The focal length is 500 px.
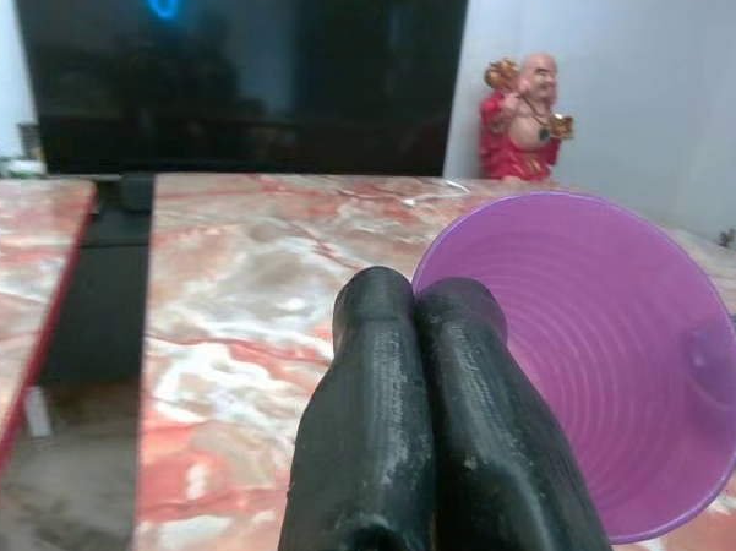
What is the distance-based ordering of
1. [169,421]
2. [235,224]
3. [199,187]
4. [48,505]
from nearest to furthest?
[169,421] → [235,224] → [199,187] → [48,505]

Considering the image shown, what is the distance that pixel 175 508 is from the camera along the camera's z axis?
25.7 cm

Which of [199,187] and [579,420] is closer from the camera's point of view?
[579,420]

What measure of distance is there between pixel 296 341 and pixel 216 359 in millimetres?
66

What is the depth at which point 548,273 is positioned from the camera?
141 millimetres

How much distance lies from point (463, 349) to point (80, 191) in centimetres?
84.5

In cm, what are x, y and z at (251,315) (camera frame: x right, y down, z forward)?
(-10.1, 3.5, 43.9)

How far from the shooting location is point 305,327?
43.1 cm

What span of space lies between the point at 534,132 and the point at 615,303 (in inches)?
57.76

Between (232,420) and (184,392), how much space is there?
4.4 cm

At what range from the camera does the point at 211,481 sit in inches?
10.81

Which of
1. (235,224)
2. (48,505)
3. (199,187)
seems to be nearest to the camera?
(235,224)

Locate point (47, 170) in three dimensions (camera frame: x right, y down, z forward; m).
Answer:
(-0.726, -0.237, 1.139)

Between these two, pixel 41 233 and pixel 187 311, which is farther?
pixel 41 233

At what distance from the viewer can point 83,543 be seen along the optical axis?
3.238ft

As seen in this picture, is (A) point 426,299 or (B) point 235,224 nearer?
(A) point 426,299

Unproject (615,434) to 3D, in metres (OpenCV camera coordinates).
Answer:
(0.067, 0.043, 0.134)

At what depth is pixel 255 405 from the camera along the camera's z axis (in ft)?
1.096

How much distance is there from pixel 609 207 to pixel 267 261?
1.511ft

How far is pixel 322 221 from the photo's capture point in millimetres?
697

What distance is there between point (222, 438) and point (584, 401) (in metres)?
0.228

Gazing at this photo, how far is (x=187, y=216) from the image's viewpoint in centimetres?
66.1

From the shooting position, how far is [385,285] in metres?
0.096
